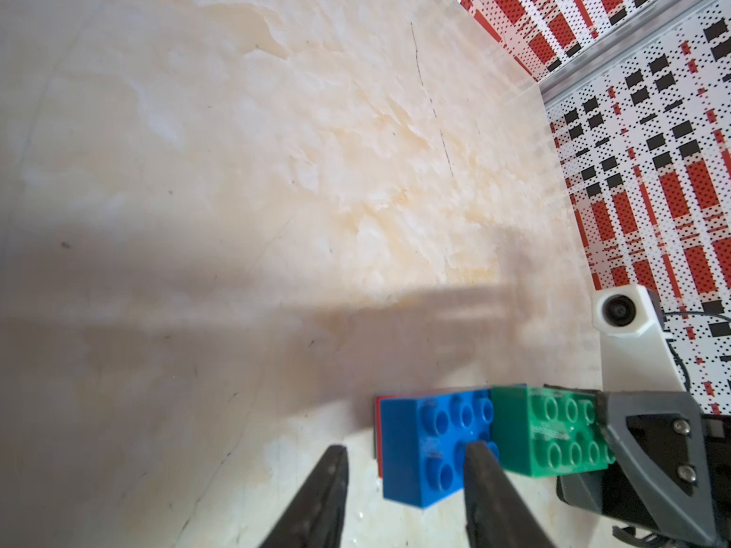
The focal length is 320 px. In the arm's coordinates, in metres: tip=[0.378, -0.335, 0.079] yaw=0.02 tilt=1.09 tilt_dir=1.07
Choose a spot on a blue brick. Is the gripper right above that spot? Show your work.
Blue brick: pixel (429, 425)
Going straight down, the gripper lands at: (299, 449)
Gap right in the picture: about 0.016 m
Gap up in the picture: about 0.009 m
Picture right, in the arm's axes = (cos(yaw), sin(yaw)) = (cos(0.02), sin(0.02)) = (1.000, 0.020)
Picture up, in the arm's axes = (-sin(yaw), cos(yaw)) = (-0.020, 1.000)
Move = gap right * picture right + gap up * picture up = 0.016 * (1.000, 0.020) + 0.009 * (-0.020, 1.000) = (0.016, 0.009) m
Target = tip + move = (0.378, -0.335) + (0.016, 0.009) = (0.394, -0.326) m
Distance to move = sqrt(0.016^2 + 0.009^2) = 0.018 m
Lined up (within 0.02 m)? 0.018 < 0.02, so yes
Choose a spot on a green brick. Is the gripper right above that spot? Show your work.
Green brick: pixel (546, 430)
Going straight down, the gripper lands at: (299, 449)
Gap right in the picture: about 0.070 m
Gap up in the picture: about 0.007 m
Picture right, in the arm's axes = (cos(yaw), sin(yaw)) = (cos(0.02), sin(0.02)) = (1.000, 0.020)
Picture up, in the arm's axes = (-sin(yaw), cos(yaw)) = (-0.020, 1.000)
Move = gap right * picture right + gap up * picture up = 0.070 * (1.000, 0.020) + 0.007 * (-0.020, 1.000) = (0.070, 0.008) m
Target = tip + move = (0.378, -0.335) + (0.070, 0.008) = (0.448, -0.327) m
Distance to move = sqrt(0.070^2 + 0.008^2) = 0.070 m
Lined up (within 0.02 m)? 0.070 >= 0.02, so no
